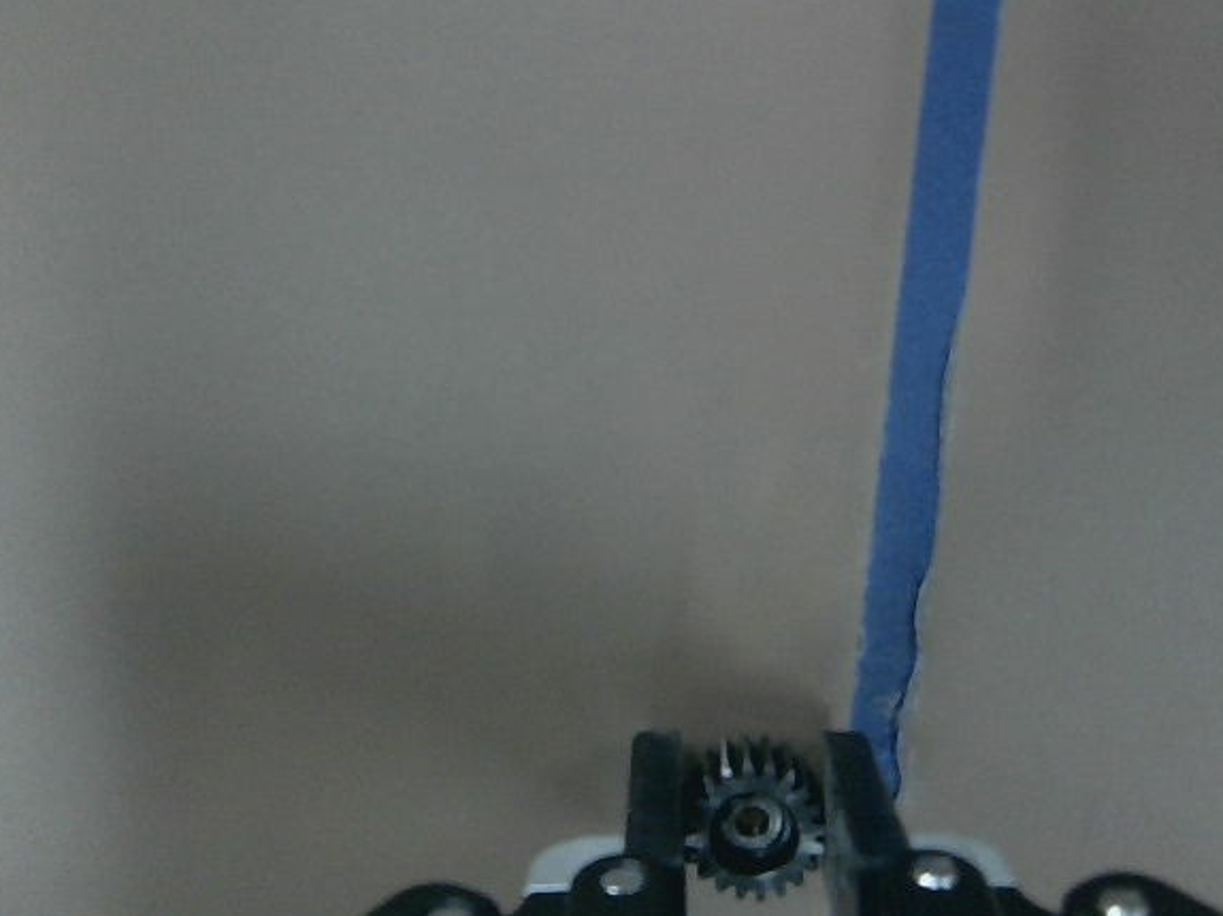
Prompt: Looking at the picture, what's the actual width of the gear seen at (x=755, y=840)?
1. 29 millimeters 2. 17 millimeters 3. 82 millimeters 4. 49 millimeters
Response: 2.

